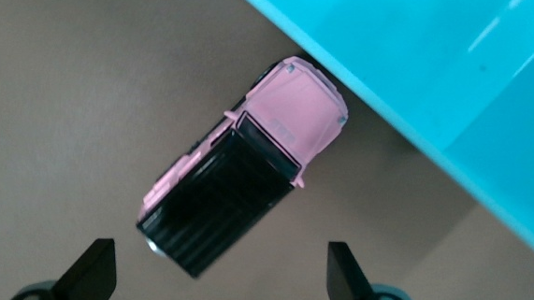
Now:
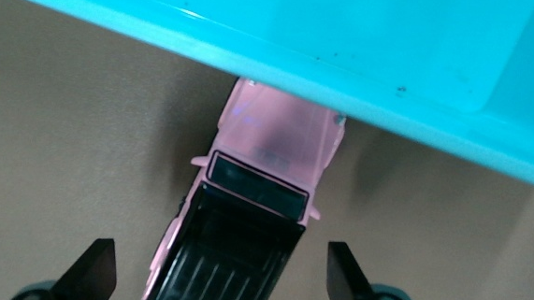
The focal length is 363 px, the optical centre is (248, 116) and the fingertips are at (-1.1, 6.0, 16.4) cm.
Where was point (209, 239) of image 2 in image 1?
[221, 172]
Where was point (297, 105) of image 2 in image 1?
[318, 98]
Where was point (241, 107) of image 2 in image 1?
[274, 85]
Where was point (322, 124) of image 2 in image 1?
[328, 120]
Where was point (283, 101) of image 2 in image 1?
[308, 92]
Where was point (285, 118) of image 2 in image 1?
[305, 105]
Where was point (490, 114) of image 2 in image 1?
[452, 152]
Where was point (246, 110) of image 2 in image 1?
[277, 89]
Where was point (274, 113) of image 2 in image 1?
[298, 99]
